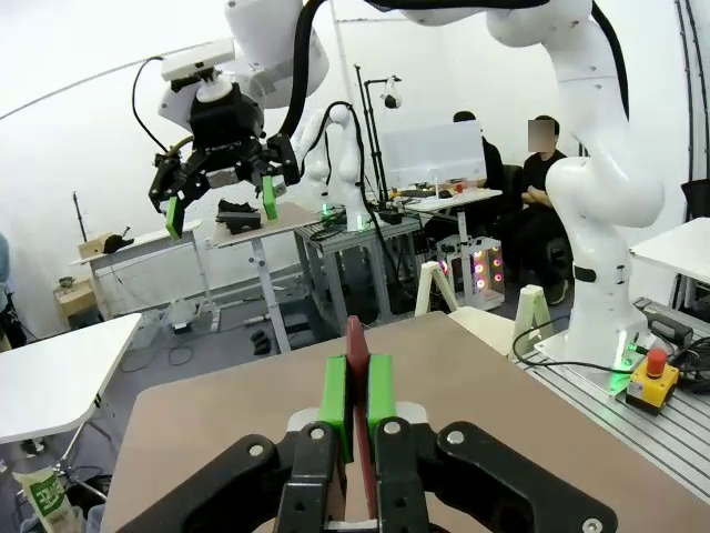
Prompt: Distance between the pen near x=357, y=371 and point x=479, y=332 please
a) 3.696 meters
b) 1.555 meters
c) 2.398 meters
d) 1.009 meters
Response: d

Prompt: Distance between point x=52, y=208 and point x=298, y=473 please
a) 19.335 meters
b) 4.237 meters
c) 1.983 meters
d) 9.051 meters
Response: b

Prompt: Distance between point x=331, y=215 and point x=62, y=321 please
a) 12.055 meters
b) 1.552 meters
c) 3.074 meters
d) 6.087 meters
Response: c

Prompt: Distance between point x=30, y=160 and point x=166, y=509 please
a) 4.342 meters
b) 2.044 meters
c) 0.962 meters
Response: a

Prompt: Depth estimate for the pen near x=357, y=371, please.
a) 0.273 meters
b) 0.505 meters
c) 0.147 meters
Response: c

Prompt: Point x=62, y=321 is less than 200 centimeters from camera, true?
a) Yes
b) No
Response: b

